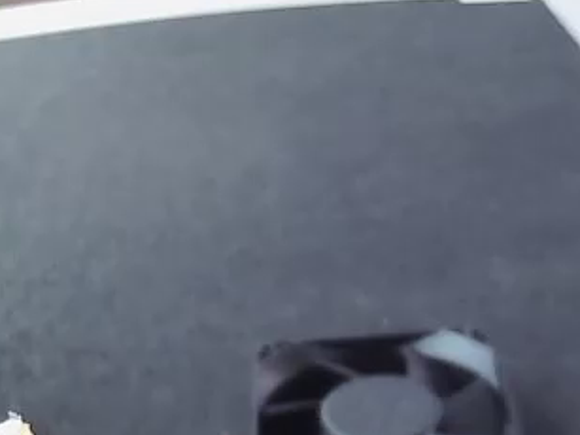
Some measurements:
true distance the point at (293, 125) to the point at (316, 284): 207 millimetres
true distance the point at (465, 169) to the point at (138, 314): 227 millimetres
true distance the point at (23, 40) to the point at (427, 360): 681 millimetres
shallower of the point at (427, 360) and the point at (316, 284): the point at (427, 360)
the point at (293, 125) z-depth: 694 millimetres
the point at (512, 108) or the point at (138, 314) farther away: the point at (512, 108)
